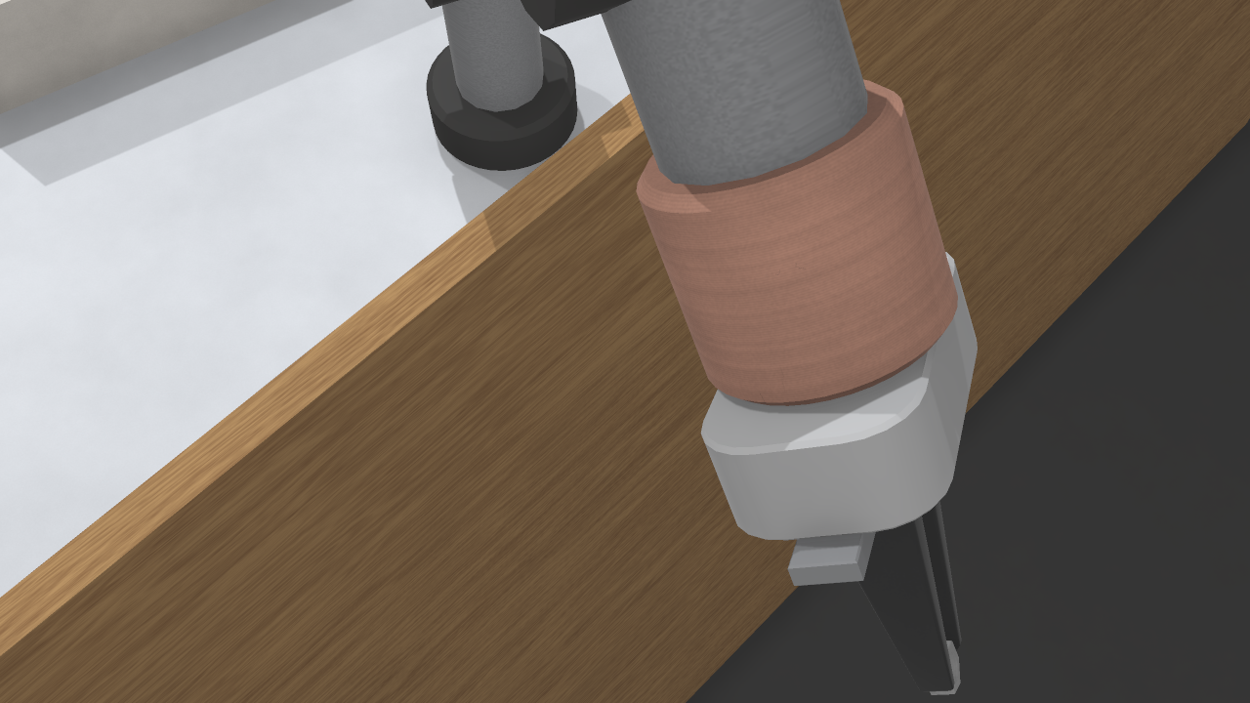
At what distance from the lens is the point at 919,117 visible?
0.930 meters

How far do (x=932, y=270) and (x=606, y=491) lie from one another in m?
0.632

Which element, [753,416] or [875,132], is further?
[753,416]

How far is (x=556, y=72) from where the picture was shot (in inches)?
31.58

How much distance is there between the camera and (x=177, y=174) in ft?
2.672

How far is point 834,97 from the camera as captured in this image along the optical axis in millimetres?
299

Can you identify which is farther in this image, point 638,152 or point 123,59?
point 123,59

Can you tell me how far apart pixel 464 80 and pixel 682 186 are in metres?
0.490

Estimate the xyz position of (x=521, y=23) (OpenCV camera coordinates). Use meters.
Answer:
(-0.054, -0.172, 0.739)

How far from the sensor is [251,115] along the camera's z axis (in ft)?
2.740

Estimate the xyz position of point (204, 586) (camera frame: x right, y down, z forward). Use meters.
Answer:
(-0.183, 0.102, 0.613)

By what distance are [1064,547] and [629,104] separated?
47.88 inches

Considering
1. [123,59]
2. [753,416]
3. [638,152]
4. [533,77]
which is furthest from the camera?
[123,59]

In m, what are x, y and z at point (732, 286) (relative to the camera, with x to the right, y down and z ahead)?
(0.024, -0.014, 0.310)

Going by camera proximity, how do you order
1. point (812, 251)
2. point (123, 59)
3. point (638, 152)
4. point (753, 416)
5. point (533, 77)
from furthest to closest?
point (123, 59) → point (533, 77) → point (638, 152) → point (753, 416) → point (812, 251)

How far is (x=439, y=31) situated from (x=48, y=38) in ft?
0.741

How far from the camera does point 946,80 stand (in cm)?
92.4

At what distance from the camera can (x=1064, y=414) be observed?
5.859 ft

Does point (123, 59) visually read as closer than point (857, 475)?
No

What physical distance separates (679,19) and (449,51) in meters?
0.547

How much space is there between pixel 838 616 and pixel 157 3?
1106 mm

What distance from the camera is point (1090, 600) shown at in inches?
65.46

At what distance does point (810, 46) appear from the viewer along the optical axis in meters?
0.293
